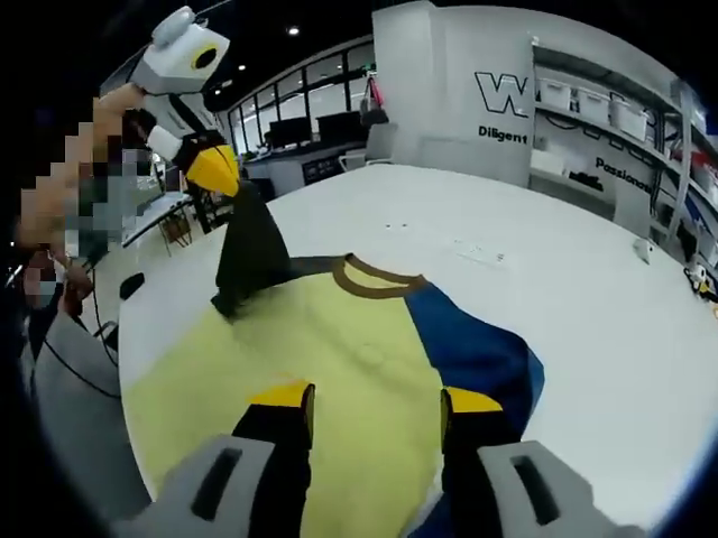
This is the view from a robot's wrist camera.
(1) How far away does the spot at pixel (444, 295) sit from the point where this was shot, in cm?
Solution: approximately 28.9 cm
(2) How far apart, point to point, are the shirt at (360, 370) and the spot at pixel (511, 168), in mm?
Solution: approximately 2562 mm
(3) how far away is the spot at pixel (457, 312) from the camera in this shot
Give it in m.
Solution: approximately 0.262 m
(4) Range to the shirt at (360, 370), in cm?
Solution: approximately 21.4 cm
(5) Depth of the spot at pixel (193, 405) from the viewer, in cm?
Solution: approximately 18.1 cm
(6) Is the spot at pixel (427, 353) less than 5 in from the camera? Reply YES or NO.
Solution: NO
